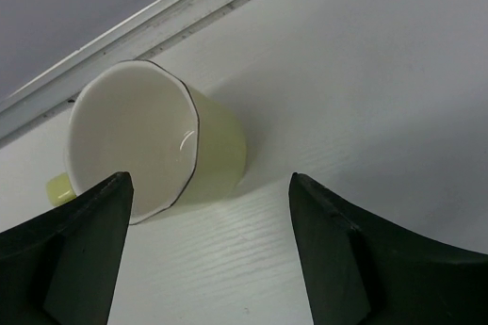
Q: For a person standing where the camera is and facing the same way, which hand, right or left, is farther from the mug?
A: Right.
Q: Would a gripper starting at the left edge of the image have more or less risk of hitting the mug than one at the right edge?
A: More.
